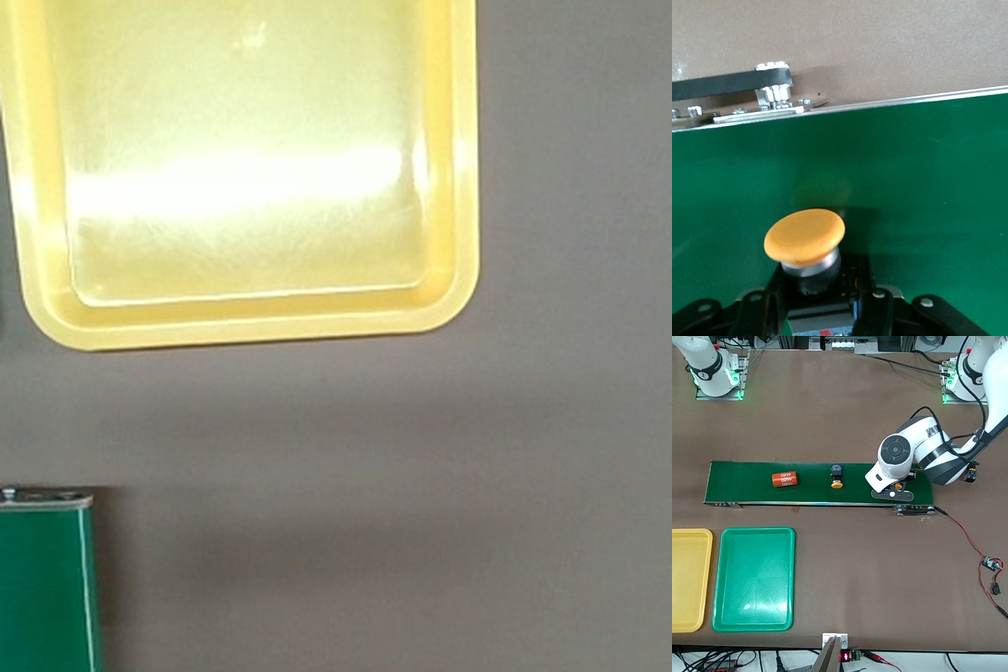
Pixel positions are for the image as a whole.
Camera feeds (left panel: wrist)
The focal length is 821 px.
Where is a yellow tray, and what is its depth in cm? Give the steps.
Position in the image: (247, 128)
Endpoints: (5, 144), (478, 137)
Span in pixels = √((478 − 5)² + (144 − 137)²) = 473 px
Physical span ≈ 26.7 cm
Distance from the camera = focal length × physical span ÷ span in pixels = 821 × 26.7 ÷ 473 = 46.3 cm
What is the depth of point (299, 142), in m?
0.480
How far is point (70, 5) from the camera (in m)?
0.465
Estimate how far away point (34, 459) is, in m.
0.518
